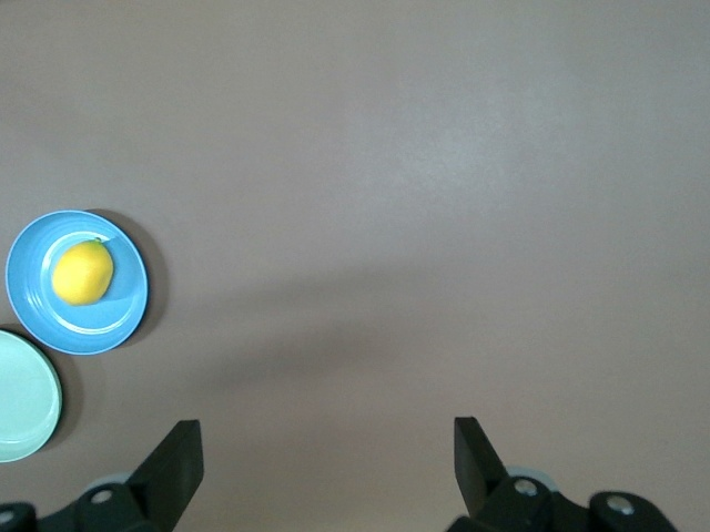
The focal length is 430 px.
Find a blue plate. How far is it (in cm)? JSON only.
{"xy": [87, 329], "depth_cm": 59.4}
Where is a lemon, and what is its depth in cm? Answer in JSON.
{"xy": [82, 274], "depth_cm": 53.2}
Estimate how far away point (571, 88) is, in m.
0.520
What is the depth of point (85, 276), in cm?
53.4
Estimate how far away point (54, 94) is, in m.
0.564
